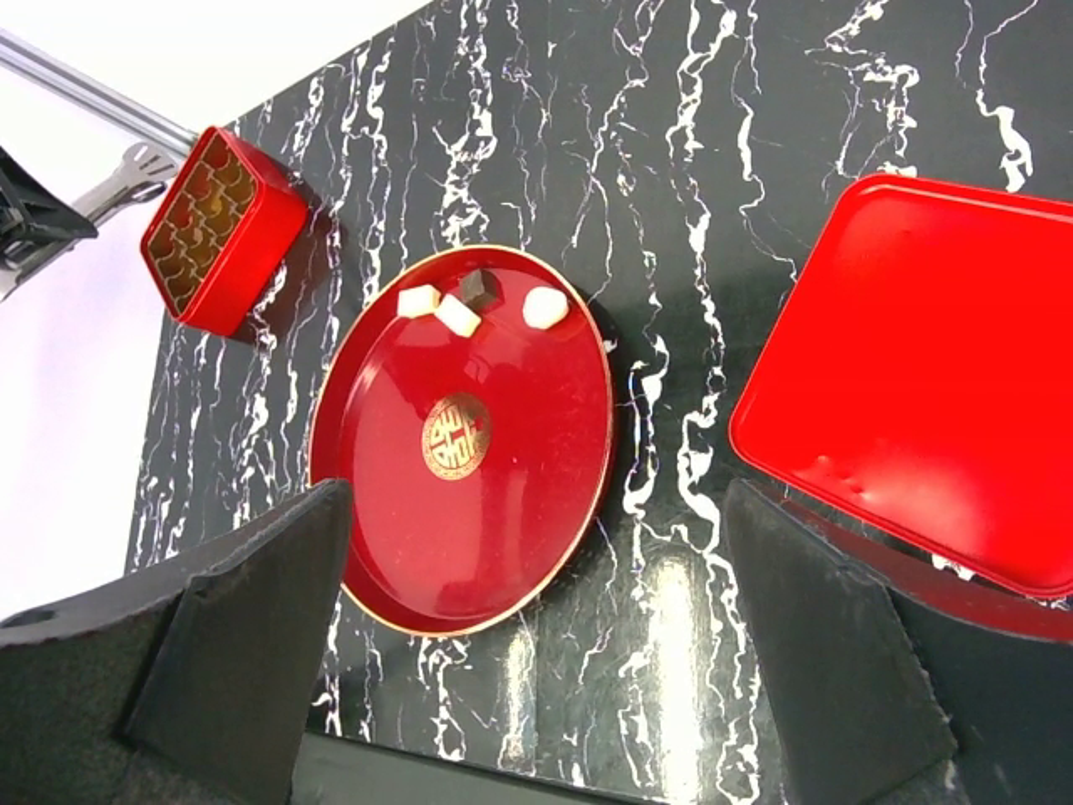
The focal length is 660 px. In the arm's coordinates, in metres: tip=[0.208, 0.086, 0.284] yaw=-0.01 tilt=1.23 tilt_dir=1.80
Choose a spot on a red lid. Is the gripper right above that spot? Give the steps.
Red lid: at (907, 398)
Going straight down, the gripper lands at: (808, 556)
Error right in the image ≈ 0.061 m
Error up in the image ≈ 0.082 m
Image right, in the arm's axes = (cos(yaw), sin(yaw)) = (cos(-0.01), sin(-0.01)) = (1.000, -0.010)
Image up, in the arm's axes = (-sin(yaw), cos(yaw)) = (0.010, 1.000)
Move = error right * image right + error up * image up = 0.061 * (1.000, -0.010) + 0.082 * (0.010, 1.000) = (0.062, 0.081) m
Target = tip + move = (0.208, 0.086) + (0.062, 0.081) = (0.270, 0.167) m
Distance to move = sqrt(0.062^2 + 0.081^2) = 0.102 m
Lined up (within 0.02 m)? 0.102 >= 0.02, so no
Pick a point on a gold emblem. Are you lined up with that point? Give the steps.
Gold emblem: at (456, 435)
Going straight down, the gripper lands at: (808, 556)
Error right in the image ≈ -0.254 m
Error up in the image ≈ 0.103 m
Image right, in the arm's axes = (cos(yaw), sin(yaw)) = (cos(-0.01), sin(-0.01)) = (1.000, -0.010)
Image up, in the arm's axes = (-sin(yaw), cos(yaw)) = (0.010, 1.000)
Move = error right * image right + error up * image up = -0.254 * (1.000, -0.010) + 0.103 * (0.010, 1.000) = (-0.253, 0.106) m
Target = tip + move = (0.208, 0.086) + (-0.253, 0.106) = (-0.045, 0.192) m
Distance to move = sqrt((-0.253)^2 + 0.106^2) = 0.274 m
Lined up (within 0.02 m)? 0.274 >= 0.02, so no
